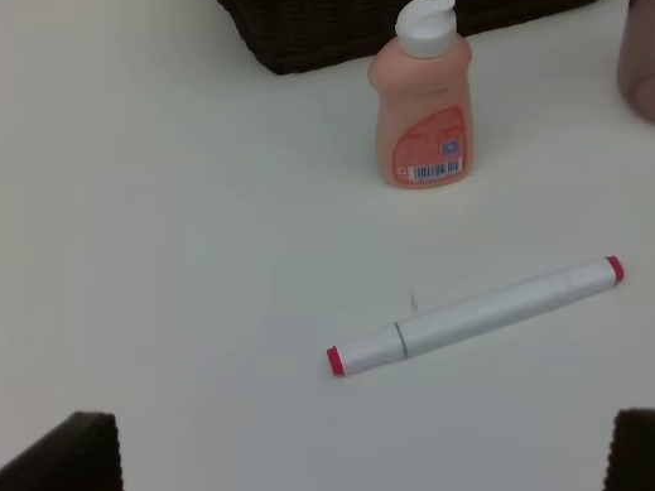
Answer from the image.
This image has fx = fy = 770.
### distance from the peach-pink white-capped bottle near (424, 107) to pixel (106, 380)? Reply in plain English.
It's about 21.4 centimeters.

### I want to know how far the white pink-tipped marker near (476, 313) is from the camera. Reply in plain English.
Approximately 38.5 centimeters.

### Which is nearer to the camera, would you say: pixel (43, 4) or the peach-pink white-capped bottle near (424, 107)? Reply in plain English.
The peach-pink white-capped bottle near (424, 107) is closer to the camera.

### What is the depth value of pixel (554, 391)? Reply in plain English.
That's 36.9 centimeters.

### What's the depth of pixel (332, 313) in this frame? Reply in plain English.
Looks like 40.5 centimeters.

